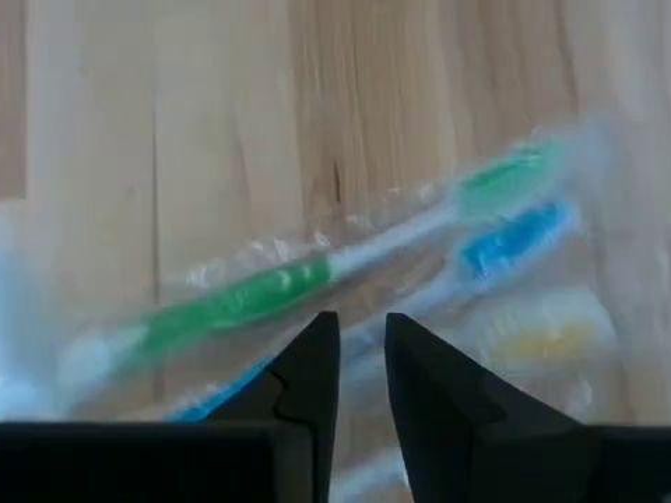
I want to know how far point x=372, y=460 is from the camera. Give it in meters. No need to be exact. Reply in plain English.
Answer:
0.11 m, roughly.
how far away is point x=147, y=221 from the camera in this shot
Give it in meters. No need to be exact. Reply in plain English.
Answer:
Looks like 0.13 m.
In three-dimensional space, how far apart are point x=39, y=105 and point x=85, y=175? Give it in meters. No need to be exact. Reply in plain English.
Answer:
They're about 0.03 m apart.
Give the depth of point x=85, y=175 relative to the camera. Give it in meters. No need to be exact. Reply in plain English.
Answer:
0.14 m or so.
